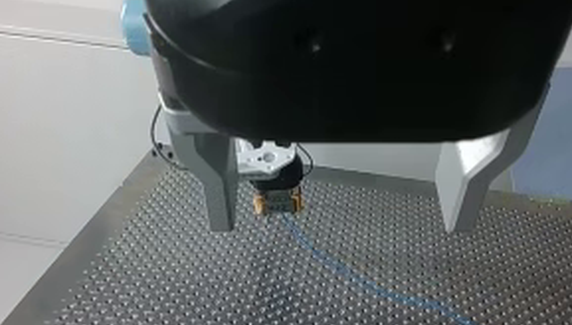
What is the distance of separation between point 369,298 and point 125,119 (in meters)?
1.114

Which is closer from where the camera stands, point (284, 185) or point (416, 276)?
point (284, 185)

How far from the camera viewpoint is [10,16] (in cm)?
169.7

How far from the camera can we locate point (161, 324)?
28.51 inches

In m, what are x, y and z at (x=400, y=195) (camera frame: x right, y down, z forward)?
(0.201, 0.057, 1.046)

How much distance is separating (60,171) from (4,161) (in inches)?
6.96

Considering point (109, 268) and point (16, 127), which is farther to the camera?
point (16, 127)

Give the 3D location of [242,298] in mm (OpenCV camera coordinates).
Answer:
(-57, 177, 776)

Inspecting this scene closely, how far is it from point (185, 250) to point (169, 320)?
0.142 meters

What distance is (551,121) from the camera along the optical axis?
126.8 cm

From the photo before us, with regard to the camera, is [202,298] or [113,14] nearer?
[202,298]

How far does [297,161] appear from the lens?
78.5 centimetres

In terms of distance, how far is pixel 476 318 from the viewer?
0.772 m

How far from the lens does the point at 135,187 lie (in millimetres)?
1002

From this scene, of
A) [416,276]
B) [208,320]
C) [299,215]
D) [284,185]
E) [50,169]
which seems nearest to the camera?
[208,320]

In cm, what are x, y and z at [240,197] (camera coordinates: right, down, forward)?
(-7.6, 5.8, 99.7)

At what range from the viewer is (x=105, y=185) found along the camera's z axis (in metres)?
1.837

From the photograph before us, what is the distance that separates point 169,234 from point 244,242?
0.369 ft

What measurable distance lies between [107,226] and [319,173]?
389mm

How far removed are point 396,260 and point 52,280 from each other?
47.5 cm

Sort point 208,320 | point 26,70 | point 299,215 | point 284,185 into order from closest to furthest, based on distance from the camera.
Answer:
point 208,320 → point 284,185 → point 299,215 → point 26,70

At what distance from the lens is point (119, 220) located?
35.95 inches

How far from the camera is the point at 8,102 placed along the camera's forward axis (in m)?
1.749
